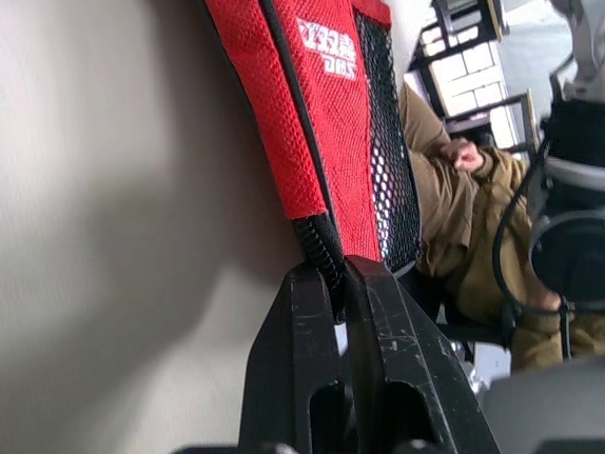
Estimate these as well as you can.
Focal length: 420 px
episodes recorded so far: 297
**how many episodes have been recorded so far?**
297 episodes

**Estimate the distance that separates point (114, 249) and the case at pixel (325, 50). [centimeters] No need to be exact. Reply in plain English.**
Straight line: 9 cm.

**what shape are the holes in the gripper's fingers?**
they look like long slots with rounded ends.

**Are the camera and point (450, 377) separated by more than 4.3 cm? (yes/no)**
Yes

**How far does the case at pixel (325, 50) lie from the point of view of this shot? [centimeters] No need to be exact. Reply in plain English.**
Around 14 cm.

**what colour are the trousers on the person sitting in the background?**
brown or khaki

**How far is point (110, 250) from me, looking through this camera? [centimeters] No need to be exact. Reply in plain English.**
Approximately 11 cm.

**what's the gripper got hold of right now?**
it's gripping the edge of a red and black mesh bag or pouch.

